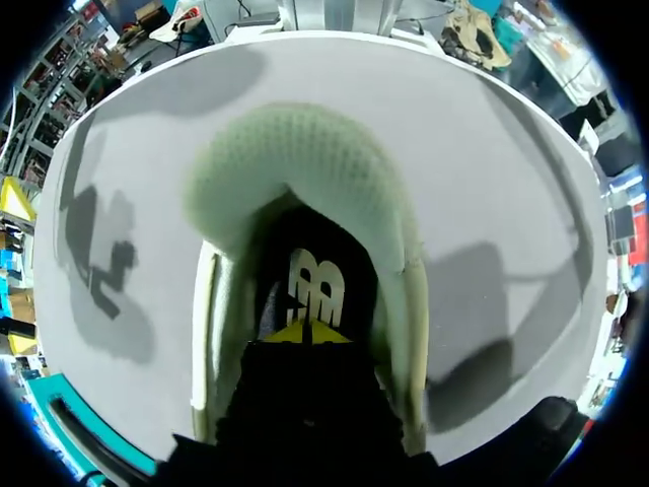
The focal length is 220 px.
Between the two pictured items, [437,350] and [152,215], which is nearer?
[437,350]

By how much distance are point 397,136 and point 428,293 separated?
128mm

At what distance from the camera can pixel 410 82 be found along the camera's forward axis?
0.544ft

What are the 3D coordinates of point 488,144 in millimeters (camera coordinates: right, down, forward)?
(181, -104, 155)

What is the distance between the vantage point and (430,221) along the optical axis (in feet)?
0.478

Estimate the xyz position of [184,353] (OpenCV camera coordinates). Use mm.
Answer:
(-111, 93, 137)

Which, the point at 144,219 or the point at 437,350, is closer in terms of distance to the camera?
the point at 437,350

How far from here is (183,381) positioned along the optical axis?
5.23 inches

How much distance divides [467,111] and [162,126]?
0.341 meters

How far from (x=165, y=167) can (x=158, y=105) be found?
0.392ft

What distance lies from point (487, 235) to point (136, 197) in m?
0.332

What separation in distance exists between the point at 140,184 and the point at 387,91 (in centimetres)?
26.4

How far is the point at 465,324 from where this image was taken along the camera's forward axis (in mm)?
134

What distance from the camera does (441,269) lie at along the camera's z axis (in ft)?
0.462

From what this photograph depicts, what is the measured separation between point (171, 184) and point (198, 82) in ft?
0.463

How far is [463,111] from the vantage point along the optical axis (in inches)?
6.33

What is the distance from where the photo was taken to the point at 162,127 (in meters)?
0.166

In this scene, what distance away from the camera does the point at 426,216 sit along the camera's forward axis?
0.480ft

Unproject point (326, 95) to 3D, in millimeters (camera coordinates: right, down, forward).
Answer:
(8, -134, 163)

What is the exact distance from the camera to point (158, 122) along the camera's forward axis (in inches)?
6.62
